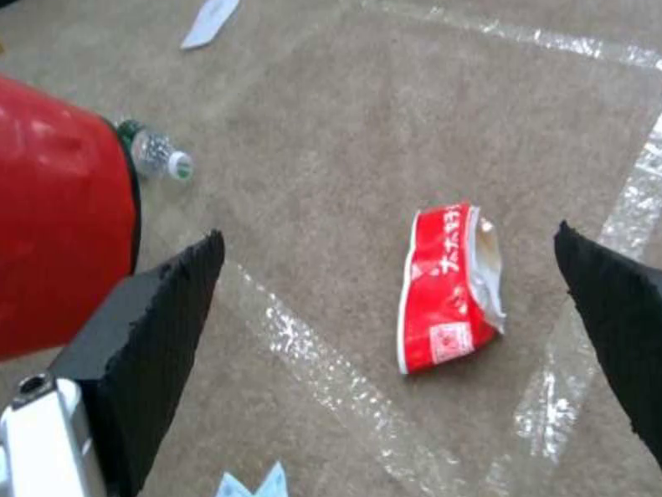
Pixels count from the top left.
> In terms of distance to the camera, which is greater: the surface at (181, 61) or the surface at (210, 463)?
a. the surface at (181, 61)
b. the surface at (210, 463)
a. the surface at (181, 61)
> How far into the scene is the surface at (548, 101), counting from the camera?
a. 0.571 m
b. 0.262 m
c. 0.386 m
a. 0.571 m
> Is the surface at (267, 426) less than 0.15 m out from the lens?
a. No
b. Yes
a. No
